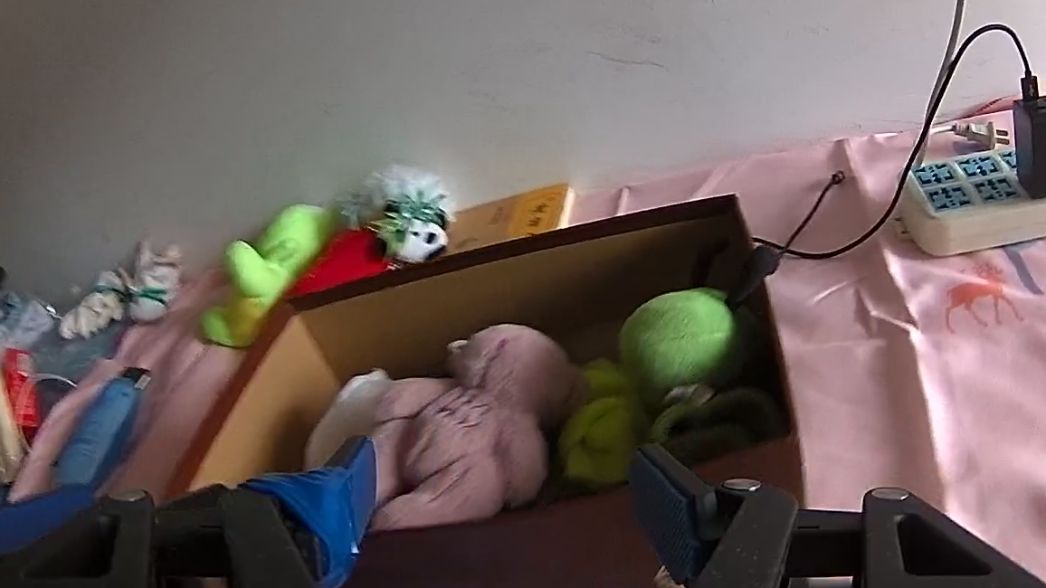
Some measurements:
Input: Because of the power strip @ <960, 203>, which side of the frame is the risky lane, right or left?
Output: right
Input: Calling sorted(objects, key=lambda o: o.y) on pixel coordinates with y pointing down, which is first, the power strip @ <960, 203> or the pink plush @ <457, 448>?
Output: the power strip
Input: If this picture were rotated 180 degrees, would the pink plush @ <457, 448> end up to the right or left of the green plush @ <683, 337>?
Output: right
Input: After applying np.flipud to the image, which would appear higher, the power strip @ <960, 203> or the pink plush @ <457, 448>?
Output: the pink plush
